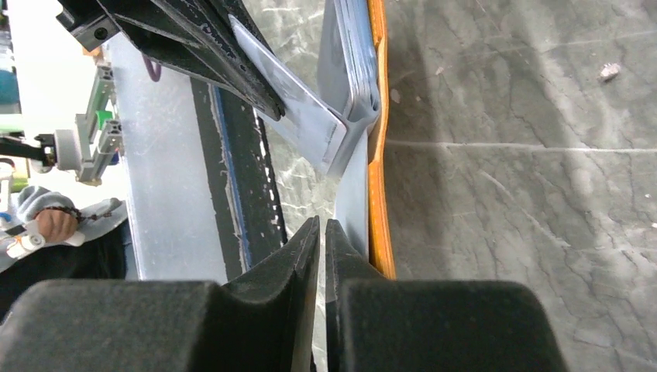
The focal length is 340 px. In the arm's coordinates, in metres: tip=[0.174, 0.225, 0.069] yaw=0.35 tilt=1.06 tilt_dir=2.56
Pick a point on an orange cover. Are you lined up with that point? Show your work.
Orange cover: pixel (382, 260)
Spot straight below the gripper: (404, 210)
Offset right in the picture ~ 0.049 m, ignoring height (the point only appears left of the landing spot because of the viewpoint)
Offset up in the picture ~ 0.001 m
Picture right, in the arm's axes = (cos(yaw), sin(yaw)) = (cos(0.35), sin(0.35)) = (0.939, 0.343)
Picture up, in the arm's axes = (-sin(yaw), cos(yaw)) = (-0.343, 0.939)
Move = offset right * picture right + offset up * picture up = 0.049 * (0.939, 0.343) + 0.001 * (-0.343, 0.939) = (0.046, 0.018) m
Goal = tip + move = (0.174, 0.225) + (0.046, 0.018) = (0.220, 0.243) m
Length of the move = sqrt(0.046**2 + 0.018**2) = 0.049 m
Lined up (within 0.02 m)? 0.049 >= 0.02, so no
